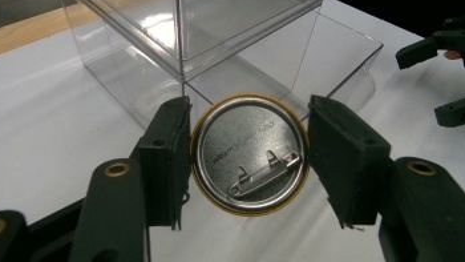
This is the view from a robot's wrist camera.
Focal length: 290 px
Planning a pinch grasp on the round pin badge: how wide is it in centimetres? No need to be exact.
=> 4
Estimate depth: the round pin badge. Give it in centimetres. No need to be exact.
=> 10
